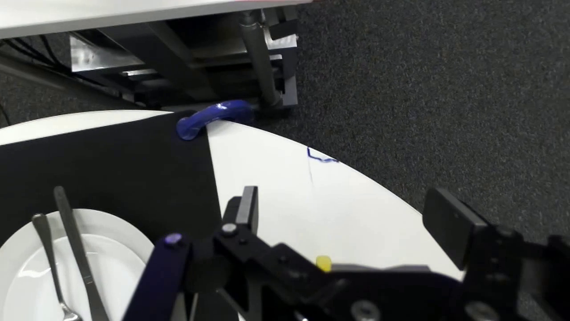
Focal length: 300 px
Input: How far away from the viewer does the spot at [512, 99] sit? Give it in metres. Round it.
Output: about 1.10 m
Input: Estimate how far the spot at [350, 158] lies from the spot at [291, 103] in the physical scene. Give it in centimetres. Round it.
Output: about 30 cm
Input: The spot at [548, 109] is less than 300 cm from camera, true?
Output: yes
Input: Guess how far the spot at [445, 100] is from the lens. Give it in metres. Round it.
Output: about 1.11 m
